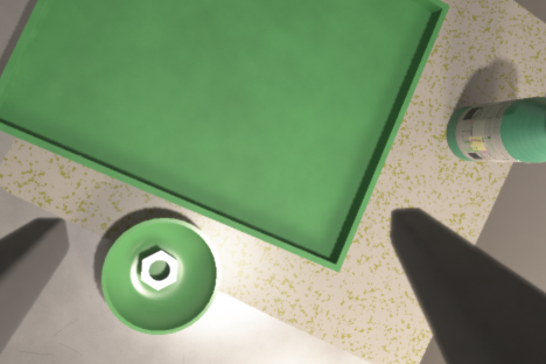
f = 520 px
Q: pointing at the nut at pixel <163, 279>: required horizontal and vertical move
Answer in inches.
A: Just 2.7 inches to the left and 6.0 inches down.
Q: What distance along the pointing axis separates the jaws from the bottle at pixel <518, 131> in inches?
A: 10.1 inches.
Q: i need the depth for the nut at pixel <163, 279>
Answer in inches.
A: 15.7 inches.
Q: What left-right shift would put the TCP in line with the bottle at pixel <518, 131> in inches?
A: 7.8 inches to the right, more or less.
